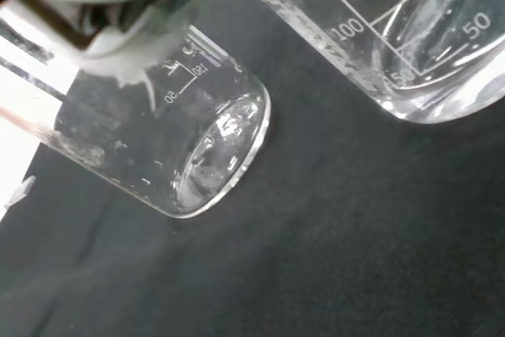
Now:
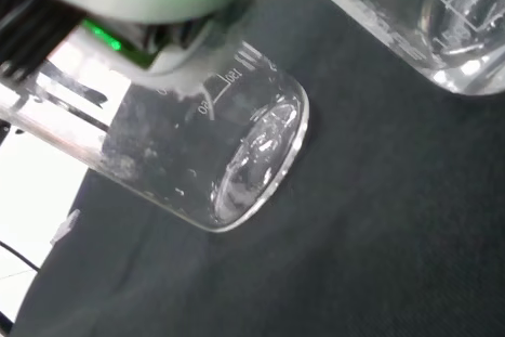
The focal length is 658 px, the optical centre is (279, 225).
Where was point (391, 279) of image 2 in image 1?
[337, 280]
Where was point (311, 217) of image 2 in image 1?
[269, 215]
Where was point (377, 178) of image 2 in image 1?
[329, 186]
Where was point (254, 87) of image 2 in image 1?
[218, 83]
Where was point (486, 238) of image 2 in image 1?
[416, 254]
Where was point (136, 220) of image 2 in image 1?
[97, 195]
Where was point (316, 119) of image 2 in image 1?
[277, 120]
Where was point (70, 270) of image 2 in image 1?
[27, 238]
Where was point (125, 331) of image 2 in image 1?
[86, 304]
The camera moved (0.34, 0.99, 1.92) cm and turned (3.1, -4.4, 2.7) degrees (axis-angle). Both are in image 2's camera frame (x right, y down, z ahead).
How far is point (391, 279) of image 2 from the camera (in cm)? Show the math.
Same point in image 1: (337, 280)
Lens distortion: small
With the camera's turn undone = (337, 280) rotated by (-3.1, 4.4, -2.7) degrees = (392, 313)
Shift in y = 313 − 279 = 34 px
Pixels from centre = 313 − 225 = 88 px
Depth = (focal length × move down − pixels from centre × move ahead) / shift = (658 × 0.99 − 88 × 1.92) / 34 = (651.42 − 168.96) / 34 = 482.46 / 34 = 14.2 cm
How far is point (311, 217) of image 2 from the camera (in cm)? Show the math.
Same point in image 1: (269, 215)
Lens distortion: small
With the camera's turn undone = (269, 215) rotated by (-3.1, 4.4, -2.7) degrees = (320, 250)
Shift in y = 250 − 217 = 33 px
Pixels from centre = 250 − 225 = 25 px
Depth = (focal length × move down − pixels from centre × move ahead) / shift = (658 × 0.99 − 25 × 1.92) / 33 = (651.42 − 48) / 33 = 603.42 / 33 = 18.3 cm
